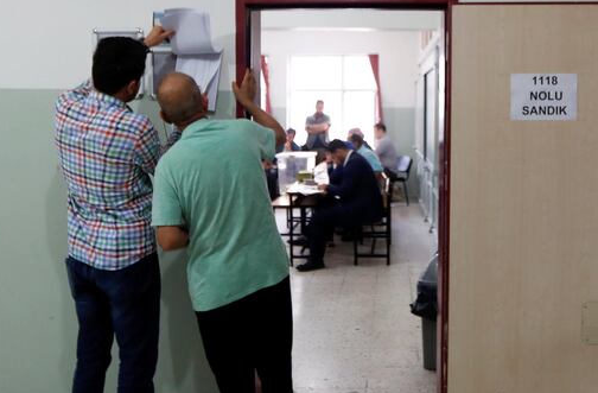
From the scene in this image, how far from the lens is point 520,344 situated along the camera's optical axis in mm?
3043

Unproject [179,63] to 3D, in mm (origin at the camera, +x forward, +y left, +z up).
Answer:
(3166, 507, 567)

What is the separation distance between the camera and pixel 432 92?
29.6 feet

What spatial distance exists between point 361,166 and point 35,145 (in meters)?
3.82

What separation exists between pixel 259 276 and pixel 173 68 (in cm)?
112

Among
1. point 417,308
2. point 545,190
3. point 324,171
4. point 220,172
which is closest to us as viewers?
point 220,172

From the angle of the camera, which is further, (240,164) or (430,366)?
(430,366)

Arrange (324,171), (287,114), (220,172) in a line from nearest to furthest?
(220,172) → (324,171) → (287,114)

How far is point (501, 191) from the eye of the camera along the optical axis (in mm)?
3003

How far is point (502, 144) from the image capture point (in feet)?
9.81

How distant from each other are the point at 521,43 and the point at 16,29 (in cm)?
216

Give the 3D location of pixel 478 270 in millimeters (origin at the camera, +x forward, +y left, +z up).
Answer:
(3047, -767, -314)

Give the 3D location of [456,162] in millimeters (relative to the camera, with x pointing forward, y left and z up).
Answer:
(3019, -661, 145)

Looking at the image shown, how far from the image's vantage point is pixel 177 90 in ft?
8.31

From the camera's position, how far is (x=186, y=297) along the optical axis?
3242 mm

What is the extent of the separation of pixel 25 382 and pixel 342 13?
6.72m

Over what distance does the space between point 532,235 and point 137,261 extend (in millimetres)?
1602

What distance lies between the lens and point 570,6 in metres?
2.90

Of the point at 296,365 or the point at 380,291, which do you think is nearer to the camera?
the point at 296,365

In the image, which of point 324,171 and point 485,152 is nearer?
point 485,152

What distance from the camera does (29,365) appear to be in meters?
3.37

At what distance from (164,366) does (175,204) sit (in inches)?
44.6

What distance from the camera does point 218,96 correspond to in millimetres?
3190
